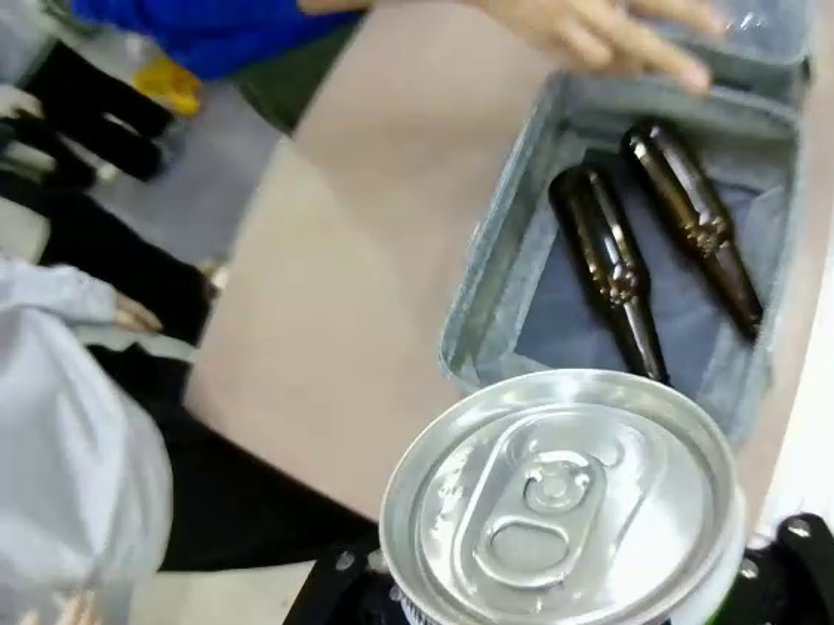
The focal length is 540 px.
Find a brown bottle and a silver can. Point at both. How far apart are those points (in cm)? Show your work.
Brown bottle: at (608, 258), depth ≈ 39.8 cm
Silver can: at (560, 529), depth ≈ 8.2 cm
Offset across the image ≈ 13.9 cm
Depth offset = 39.8 − 8.2 = 31.6 cm
Total distance = √(offset across the image² + depth offset²) = √(13.9² + 31.6²) = 34.5 cm
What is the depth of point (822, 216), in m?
0.391
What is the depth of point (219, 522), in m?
0.555
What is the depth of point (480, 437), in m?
0.102
